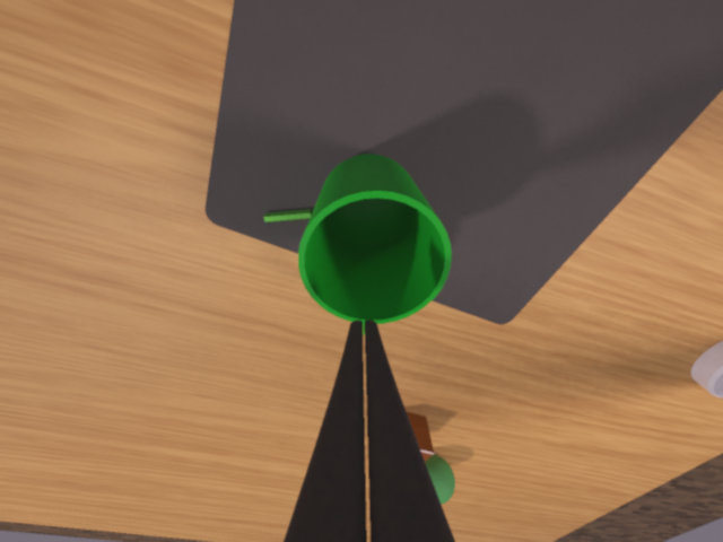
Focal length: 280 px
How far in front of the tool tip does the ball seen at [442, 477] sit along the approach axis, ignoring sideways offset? Along the tool axis, the ball seen at [442, 477] sits beyond the tool tip by 0.065 meters.
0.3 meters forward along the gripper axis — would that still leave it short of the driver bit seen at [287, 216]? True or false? false
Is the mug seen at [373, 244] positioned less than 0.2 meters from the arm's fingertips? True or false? true
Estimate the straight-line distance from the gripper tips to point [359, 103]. Distance from the fingertips to point [359, 103]: 0.143 meters.
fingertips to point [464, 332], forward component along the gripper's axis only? In the pointing direction, the distance still to close between the jaws and point [464, 332] is 0.111 meters.
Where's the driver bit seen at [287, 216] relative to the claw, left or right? The side of the gripper that the driver bit seen at [287, 216] is on is the left.
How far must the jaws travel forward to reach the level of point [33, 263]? The along-axis distance from the fingertips to point [33, 263] works out to 0.114 meters.
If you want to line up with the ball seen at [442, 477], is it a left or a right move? To bring the tool in line with the ball seen at [442, 477], nudge it right.
